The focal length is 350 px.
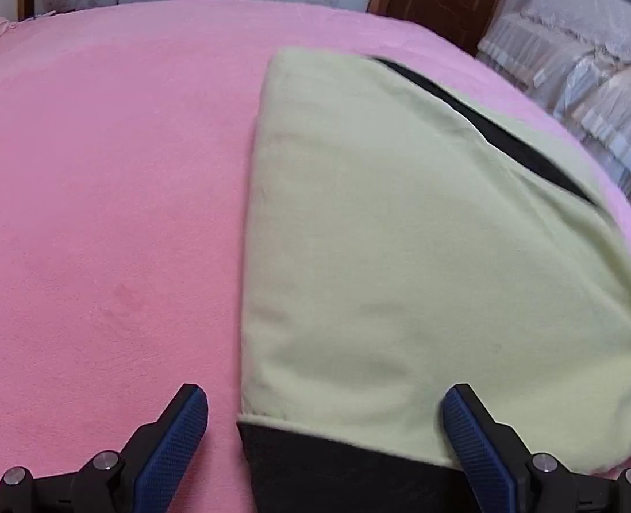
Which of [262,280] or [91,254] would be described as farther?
[91,254]

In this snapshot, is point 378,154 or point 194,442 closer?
point 194,442

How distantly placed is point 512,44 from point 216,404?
1876 mm

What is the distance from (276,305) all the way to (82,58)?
599 mm

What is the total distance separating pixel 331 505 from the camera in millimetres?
79

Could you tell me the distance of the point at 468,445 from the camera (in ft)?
0.26

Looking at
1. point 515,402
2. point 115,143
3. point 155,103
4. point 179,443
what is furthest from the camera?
point 155,103

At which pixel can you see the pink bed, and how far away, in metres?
[53, 228], 0.175 metres

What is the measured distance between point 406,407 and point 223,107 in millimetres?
307

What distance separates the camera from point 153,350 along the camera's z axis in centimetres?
14.0

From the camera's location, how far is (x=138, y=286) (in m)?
0.16

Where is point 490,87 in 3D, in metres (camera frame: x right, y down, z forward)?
(0.369, -0.375, 0.631)

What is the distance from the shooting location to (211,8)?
81.3 cm

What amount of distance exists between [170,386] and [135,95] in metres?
0.32

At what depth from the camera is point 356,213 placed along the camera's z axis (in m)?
0.15

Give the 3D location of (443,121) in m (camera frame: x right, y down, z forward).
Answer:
(0.082, -0.090, 0.209)

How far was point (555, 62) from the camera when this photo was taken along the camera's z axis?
1.02m

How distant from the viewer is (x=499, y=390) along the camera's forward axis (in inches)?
4.42
